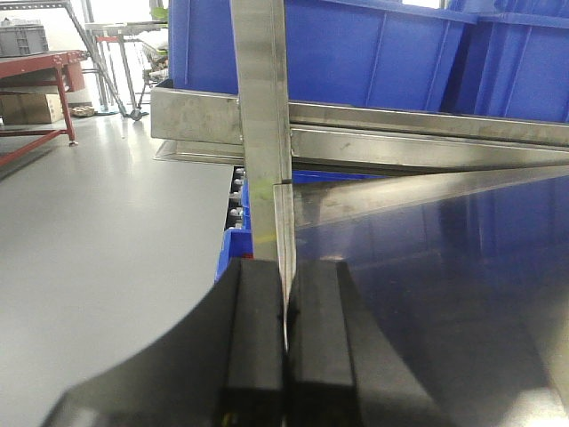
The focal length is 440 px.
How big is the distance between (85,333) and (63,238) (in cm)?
75.0

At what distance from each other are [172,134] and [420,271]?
0.390m

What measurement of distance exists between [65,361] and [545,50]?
1345 millimetres

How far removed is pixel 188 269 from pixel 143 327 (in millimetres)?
340

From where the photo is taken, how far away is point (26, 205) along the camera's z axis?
7.854ft

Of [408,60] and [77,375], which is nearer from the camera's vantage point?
[408,60]

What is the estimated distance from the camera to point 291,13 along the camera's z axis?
0.644 m

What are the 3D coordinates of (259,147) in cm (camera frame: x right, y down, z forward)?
(-1.9, -6.2, 57.7)

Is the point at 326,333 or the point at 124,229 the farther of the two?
the point at 124,229

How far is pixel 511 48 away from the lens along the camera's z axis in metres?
0.632

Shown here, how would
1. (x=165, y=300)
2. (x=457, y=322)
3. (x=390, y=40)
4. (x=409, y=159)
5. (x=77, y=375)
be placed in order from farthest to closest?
(x=165, y=300), (x=77, y=375), (x=390, y=40), (x=409, y=159), (x=457, y=322)

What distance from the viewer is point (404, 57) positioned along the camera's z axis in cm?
68.2

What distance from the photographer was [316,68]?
0.680 m

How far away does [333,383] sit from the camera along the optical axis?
0.230 feet

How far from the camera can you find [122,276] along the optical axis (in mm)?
1663

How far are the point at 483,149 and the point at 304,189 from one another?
258 millimetres

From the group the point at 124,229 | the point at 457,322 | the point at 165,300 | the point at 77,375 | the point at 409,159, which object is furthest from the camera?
the point at 124,229

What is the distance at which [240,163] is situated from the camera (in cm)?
62.5

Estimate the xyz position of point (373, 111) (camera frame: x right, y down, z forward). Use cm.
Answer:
(14.1, -11.7, 62.0)

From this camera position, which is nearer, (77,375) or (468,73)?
(468,73)

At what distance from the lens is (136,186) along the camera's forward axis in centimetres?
258.1

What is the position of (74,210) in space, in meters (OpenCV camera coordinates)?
(-1.030, 0.083, 2.289)

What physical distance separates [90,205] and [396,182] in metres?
2.093
